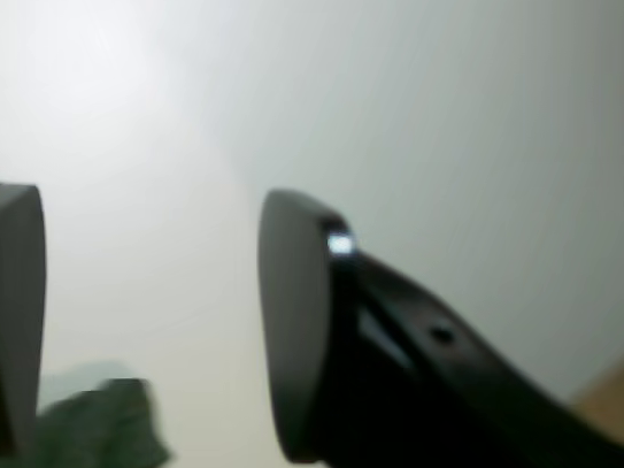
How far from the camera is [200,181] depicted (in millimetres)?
294

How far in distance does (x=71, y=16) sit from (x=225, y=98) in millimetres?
85

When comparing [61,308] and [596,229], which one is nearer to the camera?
[61,308]

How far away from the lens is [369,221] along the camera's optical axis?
1.098 feet

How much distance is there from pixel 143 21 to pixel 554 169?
0.833 ft

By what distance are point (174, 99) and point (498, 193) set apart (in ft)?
0.62

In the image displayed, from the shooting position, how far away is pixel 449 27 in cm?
42.3

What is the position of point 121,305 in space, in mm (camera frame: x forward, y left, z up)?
(252, 79, -30)

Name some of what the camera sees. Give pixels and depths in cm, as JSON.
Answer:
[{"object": "table", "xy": [100, 25], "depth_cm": 29.8}]

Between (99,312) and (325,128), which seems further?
(325,128)

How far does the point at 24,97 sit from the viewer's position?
0.26 m

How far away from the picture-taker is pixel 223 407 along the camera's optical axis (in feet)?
0.85

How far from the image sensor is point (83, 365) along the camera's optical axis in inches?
9.24

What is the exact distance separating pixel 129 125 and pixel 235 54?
7.7 centimetres

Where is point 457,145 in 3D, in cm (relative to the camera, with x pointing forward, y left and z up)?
(38.6, -7.6, 4.8)

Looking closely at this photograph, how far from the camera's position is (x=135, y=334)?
251 millimetres

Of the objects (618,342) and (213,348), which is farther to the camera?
(618,342)

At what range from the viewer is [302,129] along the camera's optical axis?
33.6 centimetres
